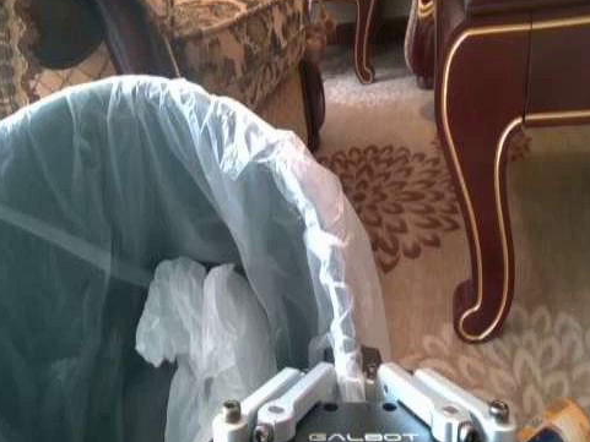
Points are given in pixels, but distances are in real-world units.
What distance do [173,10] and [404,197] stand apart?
2.251 ft

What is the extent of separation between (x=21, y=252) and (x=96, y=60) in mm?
330

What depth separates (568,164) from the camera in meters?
1.023

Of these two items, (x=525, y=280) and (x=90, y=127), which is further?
(x=525, y=280)

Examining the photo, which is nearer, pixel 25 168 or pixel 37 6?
pixel 25 168

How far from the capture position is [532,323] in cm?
66.8

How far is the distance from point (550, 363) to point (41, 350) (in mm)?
676

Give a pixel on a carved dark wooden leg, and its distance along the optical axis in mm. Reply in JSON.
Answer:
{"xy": [486, 207], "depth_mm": 573}

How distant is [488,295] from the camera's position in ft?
2.051

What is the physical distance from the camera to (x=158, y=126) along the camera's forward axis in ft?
0.765

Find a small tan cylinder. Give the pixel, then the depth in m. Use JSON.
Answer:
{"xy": [559, 438], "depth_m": 0.458}

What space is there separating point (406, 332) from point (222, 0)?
0.591m

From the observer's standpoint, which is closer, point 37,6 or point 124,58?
point 37,6

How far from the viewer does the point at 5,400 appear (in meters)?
0.250

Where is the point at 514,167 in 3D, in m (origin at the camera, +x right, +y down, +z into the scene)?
(0.611, -0.113, 1.053)

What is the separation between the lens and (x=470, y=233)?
1.955 feet

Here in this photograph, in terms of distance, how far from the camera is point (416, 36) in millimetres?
1591

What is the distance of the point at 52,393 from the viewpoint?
0.895 feet

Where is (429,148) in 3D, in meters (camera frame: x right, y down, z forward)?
(0.434, -0.174, 1.240)
